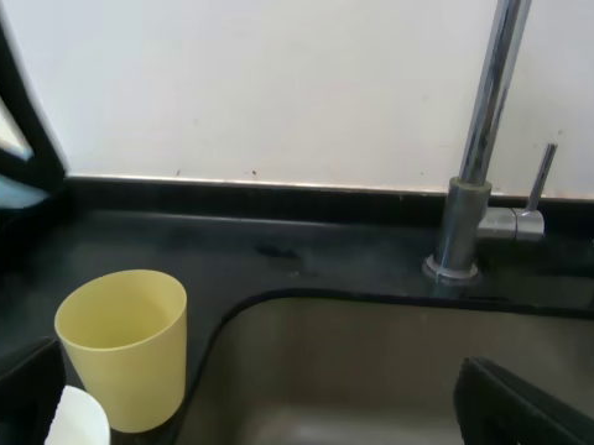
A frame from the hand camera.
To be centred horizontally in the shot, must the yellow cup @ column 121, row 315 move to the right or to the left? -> right
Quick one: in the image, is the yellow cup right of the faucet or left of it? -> left
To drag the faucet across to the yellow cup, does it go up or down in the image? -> down
